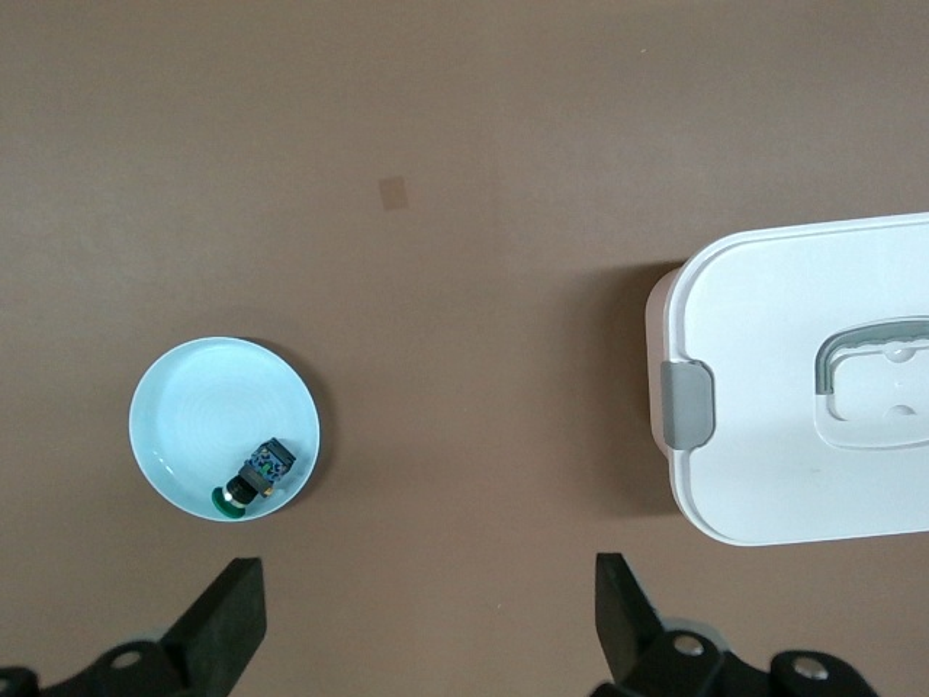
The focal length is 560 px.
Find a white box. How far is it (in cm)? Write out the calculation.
Pixel: (812, 378)
Edge pixels: (783, 229), (807, 541)
Size in the image = √((807 − 783)² + (541 − 229)²) = 313 px
Physical size ≈ 23.2 cm
Depth = focal length × physical size / size in the image = 560 × 23.2 / 313 = 41.5 cm
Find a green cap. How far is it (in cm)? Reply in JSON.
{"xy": [227, 504], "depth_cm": 54.3}
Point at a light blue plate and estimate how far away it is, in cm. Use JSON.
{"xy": [205, 413], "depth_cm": 55.9}
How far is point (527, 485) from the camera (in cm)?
57.3
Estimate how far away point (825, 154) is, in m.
0.531
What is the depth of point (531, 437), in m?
0.567
